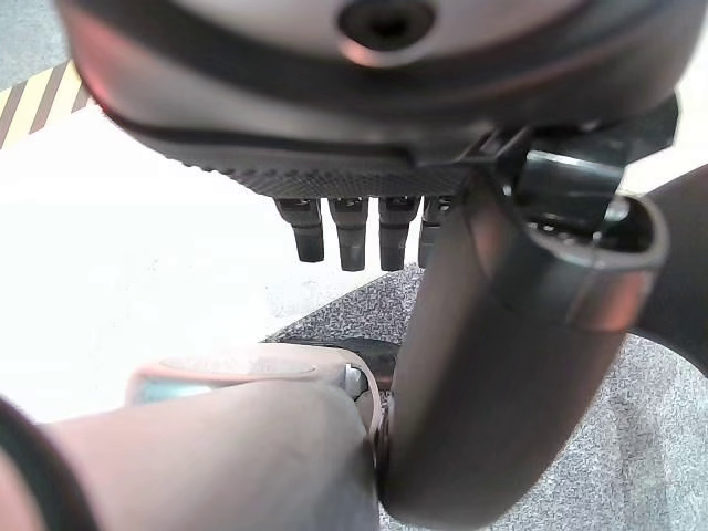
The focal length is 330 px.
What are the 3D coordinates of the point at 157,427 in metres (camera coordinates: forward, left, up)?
(0.055, 0.035, -0.024)

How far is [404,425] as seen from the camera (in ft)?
0.237

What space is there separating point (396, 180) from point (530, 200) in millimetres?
24

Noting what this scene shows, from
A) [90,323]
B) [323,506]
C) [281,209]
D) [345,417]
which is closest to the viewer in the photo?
[323,506]

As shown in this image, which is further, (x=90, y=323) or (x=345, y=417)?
(x=90, y=323)

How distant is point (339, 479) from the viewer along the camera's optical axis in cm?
7.1

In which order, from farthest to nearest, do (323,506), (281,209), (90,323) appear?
(90,323) > (281,209) > (323,506)

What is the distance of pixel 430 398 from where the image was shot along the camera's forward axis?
0.063 meters

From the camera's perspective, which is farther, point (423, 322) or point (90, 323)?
point (90, 323)

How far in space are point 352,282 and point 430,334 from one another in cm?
44.9

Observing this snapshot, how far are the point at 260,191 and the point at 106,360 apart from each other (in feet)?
1.678

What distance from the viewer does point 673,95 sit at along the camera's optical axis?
4.4 centimetres

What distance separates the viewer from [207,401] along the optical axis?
2.63 inches

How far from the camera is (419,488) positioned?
0.249ft

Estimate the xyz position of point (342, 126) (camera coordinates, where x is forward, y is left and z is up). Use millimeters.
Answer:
(45, 4, 21)

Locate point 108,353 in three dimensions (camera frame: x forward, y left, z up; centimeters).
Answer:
(45.6, 35.4, -9.9)

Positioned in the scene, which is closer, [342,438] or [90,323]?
[342,438]

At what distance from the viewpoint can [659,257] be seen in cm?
4.4

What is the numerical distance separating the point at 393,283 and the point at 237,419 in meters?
0.450

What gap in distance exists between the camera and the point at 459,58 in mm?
38

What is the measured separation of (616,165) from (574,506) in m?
0.646

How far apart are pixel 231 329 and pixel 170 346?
0.083 metres

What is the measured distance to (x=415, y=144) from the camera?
0.048 metres
